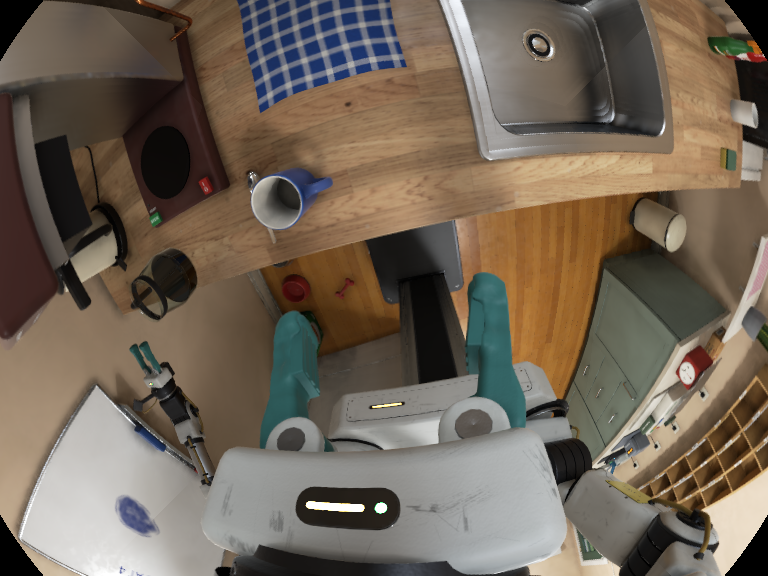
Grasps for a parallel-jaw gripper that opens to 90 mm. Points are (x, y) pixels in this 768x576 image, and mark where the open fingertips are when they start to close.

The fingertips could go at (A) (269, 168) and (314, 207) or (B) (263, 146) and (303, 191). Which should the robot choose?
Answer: A

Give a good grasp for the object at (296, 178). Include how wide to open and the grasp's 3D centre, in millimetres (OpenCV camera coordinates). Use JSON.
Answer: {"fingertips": [[269, 170], [308, 215]], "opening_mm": 90, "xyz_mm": [-137, -136, 354]}

